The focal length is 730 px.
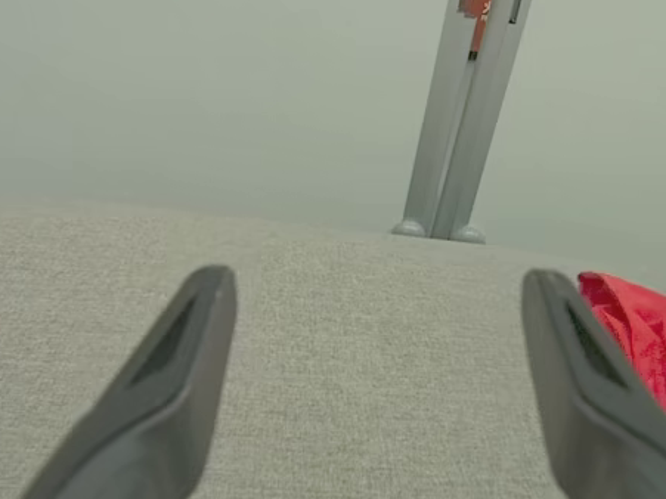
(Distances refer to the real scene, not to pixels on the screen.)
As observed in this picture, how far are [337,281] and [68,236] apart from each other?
0.15 m

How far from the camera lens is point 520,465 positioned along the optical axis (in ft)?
0.94

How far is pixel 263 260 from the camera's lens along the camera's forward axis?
16.39 inches

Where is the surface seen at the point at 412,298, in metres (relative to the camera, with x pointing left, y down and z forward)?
(-0.046, 0.027, 0.395)

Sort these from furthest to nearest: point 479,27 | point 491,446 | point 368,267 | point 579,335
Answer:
point 479,27 > point 368,267 > point 491,446 > point 579,335

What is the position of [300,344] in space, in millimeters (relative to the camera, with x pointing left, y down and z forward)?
(14, 44, 340)

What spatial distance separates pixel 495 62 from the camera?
0.72m

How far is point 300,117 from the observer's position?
0.74 meters

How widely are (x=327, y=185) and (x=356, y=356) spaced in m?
0.46

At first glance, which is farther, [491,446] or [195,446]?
[491,446]

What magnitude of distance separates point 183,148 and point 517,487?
559 mm

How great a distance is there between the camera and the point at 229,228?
0.45m

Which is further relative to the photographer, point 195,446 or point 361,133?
point 361,133

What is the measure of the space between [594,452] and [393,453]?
8.53 inches

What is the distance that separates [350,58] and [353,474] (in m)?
0.52

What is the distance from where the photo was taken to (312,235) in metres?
0.46

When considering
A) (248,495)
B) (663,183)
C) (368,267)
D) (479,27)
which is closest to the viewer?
(248,495)

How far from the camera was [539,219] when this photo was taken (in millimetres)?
809

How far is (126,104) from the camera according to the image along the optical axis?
0.72m

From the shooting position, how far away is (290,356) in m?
0.33

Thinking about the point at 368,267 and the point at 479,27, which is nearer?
the point at 368,267

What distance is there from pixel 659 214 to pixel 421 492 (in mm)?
655

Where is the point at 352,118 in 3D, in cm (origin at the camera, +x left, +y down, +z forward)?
(-2.3, -13.6, 74.2)
